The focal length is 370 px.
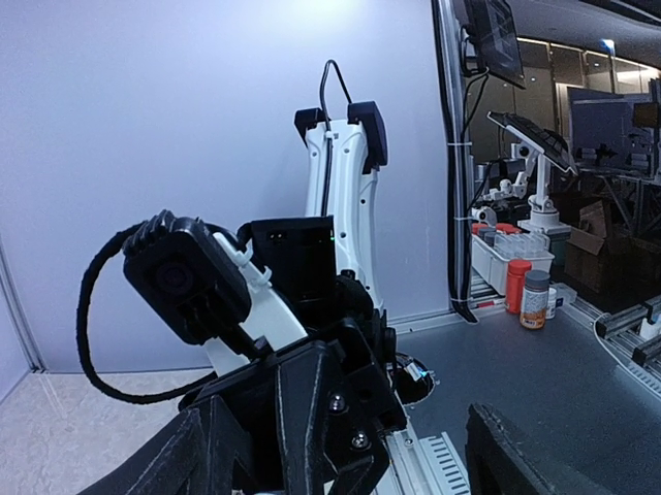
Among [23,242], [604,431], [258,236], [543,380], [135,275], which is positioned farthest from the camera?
[23,242]

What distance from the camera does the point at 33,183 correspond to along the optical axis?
577 mm

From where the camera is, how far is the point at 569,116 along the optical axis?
11.218 feet

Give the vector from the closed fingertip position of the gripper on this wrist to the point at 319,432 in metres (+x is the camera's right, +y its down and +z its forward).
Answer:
(-0.005, 0.010, 0.015)

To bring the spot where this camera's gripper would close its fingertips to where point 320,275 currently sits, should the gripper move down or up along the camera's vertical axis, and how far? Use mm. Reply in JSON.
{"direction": "up", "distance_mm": 33}

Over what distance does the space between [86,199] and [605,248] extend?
9.665ft

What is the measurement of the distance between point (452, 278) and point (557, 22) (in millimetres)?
4562

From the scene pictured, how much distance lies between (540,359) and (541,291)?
0.435 ft

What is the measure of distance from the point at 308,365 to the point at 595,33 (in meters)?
5.51

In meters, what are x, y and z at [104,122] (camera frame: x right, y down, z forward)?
(-0.430, -0.238, 0.572)

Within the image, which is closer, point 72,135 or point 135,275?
point 135,275

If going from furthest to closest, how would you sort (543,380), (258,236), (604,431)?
1. (543,380)
2. (604,431)
3. (258,236)

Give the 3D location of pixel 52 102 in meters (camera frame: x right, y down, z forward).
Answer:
(-0.561, -0.292, 0.541)

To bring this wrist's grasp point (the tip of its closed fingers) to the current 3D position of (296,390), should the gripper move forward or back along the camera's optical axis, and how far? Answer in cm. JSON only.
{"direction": "forward", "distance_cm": 2.9}

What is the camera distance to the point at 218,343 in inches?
6.51

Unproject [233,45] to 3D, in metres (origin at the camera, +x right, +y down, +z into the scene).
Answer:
(-0.175, -0.361, 0.568)

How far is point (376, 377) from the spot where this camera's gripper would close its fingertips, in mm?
61

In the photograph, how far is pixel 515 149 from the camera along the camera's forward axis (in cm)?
74.4

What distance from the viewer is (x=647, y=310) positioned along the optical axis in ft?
1.80

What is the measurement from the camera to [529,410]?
17.01 inches

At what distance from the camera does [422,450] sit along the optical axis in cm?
40.5

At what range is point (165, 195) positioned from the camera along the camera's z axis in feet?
2.06

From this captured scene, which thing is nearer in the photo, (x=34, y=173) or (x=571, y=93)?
(x=34, y=173)

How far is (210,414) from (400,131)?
2.020ft

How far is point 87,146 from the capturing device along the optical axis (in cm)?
57.8

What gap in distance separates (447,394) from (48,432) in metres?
0.67

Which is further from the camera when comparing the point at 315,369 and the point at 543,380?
the point at 543,380
